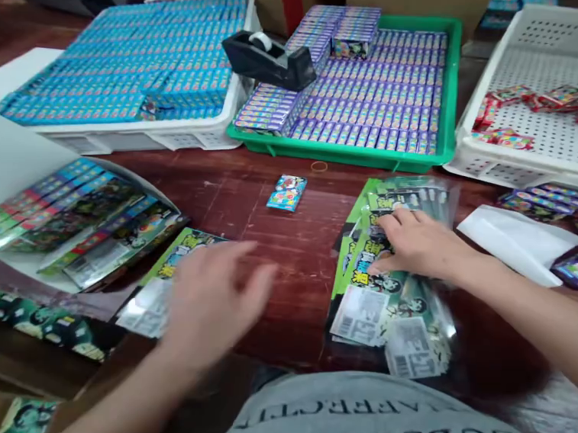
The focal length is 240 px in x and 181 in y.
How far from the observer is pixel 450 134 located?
1.138ft

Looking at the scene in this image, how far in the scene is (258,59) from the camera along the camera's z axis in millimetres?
388

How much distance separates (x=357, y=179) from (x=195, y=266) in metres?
0.316

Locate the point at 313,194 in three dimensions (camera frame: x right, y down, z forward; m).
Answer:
(0.046, -0.053, 0.432)

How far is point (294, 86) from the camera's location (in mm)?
401

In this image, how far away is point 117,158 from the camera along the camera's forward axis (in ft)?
1.772

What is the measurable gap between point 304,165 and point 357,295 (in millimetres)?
309

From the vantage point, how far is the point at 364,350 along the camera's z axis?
1.063 ft

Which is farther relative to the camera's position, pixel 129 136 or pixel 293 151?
pixel 129 136

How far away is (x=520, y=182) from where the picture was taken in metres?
0.343

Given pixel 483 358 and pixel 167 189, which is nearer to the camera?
pixel 483 358

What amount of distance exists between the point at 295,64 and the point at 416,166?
0.291 meters

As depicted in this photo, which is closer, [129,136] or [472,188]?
[472,188]

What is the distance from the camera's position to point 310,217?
1.356 ft

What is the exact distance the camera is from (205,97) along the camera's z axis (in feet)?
1.504

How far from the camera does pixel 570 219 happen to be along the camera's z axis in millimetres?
331

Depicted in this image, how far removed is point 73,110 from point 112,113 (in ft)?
0.244

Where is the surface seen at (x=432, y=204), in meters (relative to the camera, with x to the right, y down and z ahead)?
(0.240, -0.027, 0.374)

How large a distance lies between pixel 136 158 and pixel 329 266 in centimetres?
47.6

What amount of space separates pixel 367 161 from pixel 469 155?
0.160 meters

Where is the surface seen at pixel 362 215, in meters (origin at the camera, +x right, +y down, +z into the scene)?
(0.122, -0.004, 0.388)

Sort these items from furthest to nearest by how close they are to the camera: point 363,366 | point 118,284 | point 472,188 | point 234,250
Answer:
point 118,284 → point 472,188 → point 363,366 → point 234,250

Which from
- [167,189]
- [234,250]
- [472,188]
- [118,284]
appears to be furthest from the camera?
[167,189]
